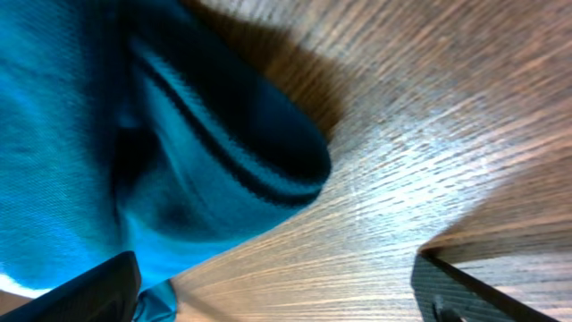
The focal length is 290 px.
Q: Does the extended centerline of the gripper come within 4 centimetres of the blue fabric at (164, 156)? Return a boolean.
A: False
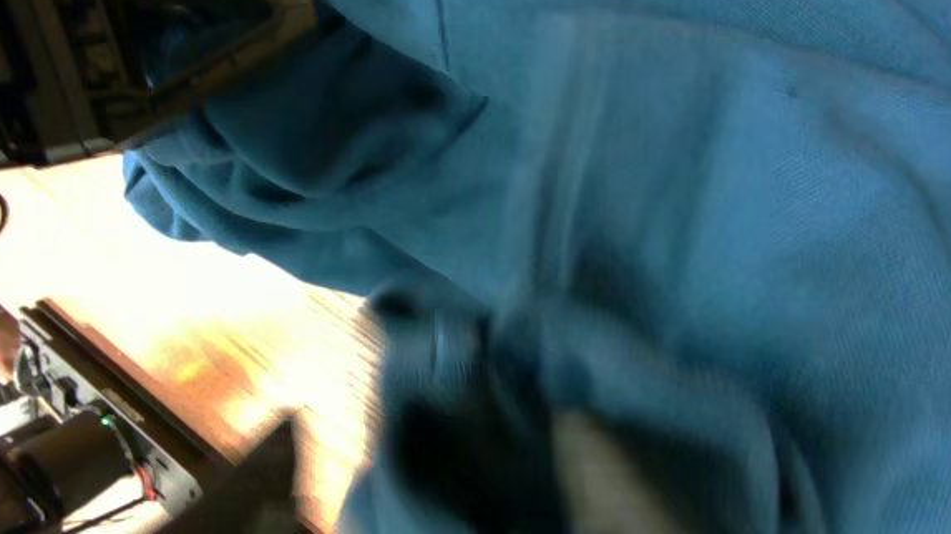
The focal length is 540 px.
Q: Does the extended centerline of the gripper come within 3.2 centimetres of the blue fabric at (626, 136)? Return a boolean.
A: False
